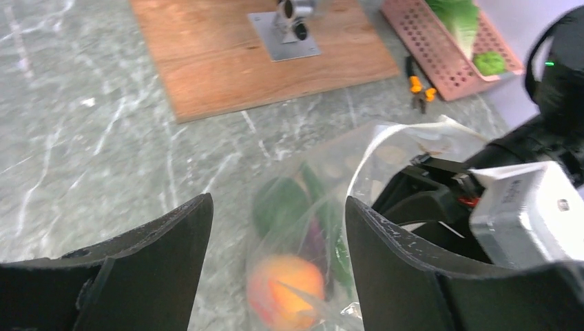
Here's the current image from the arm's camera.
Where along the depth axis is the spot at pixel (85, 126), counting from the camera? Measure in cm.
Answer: 34.3 centimetres
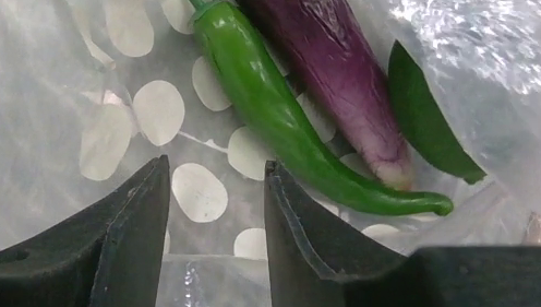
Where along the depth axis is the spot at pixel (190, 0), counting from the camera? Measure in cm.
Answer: 22.9 centimetres
